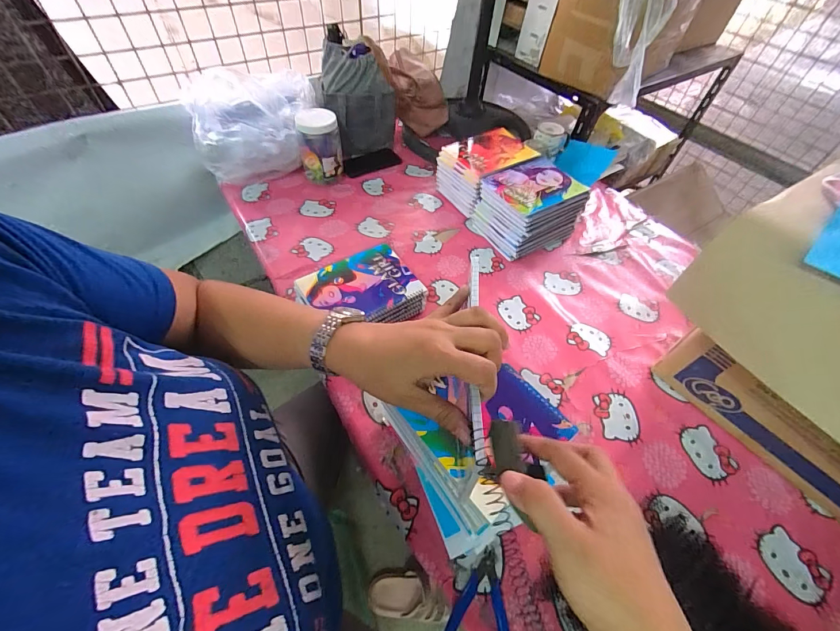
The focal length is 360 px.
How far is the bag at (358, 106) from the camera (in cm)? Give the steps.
Edge pixels: (327, 40), (355, 157)
Physical span across the line of sight ~ 32.3 cm
Span in pixels = sqrt((355 - 327)**2 + (157 - 40)**2) = 120 px
Distance from the camera = focal length * physical span / span in pixels = 360 * 32.3 / 120 = 96.9 cm
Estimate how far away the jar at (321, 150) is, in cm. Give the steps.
Edge pixels: (313, 107), (326, 183)
Physical span across the line of sight ~ 19.3 cm
Span in pixels = sqrt((326 - 313)**2 + (183 - 107)**2) = 77 px
Distance from the camera = focal length * physical span / span in pixels = 360 * 19.3 / 77 = 90.2 cm
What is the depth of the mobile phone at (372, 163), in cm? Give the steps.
Edge pixels: (343, 171), (399, 157)
Physical span across the line of sight ~ 16.5 cm
Span in pixels = sqrt((399 - 343)**2 + (171 - 157)**2) = 58 px
Distance from the camera = focal length * physical span / span in pixels = 360 * 16.5 / 58 = 102.4 cm
